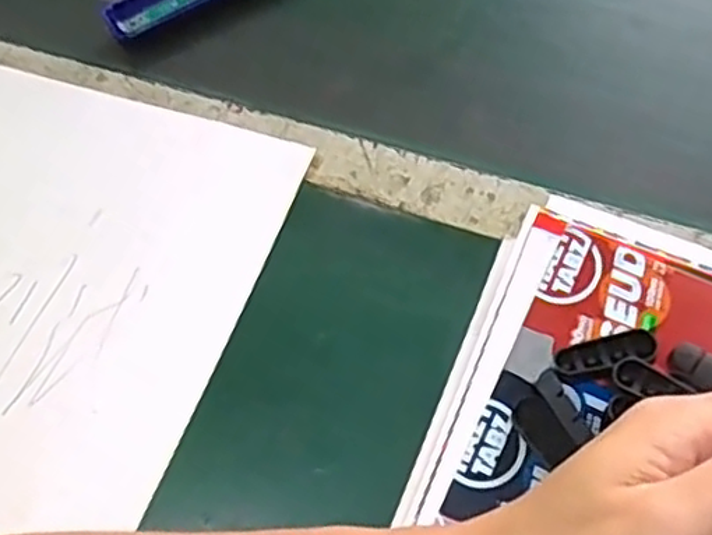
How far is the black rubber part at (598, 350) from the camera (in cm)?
38.4
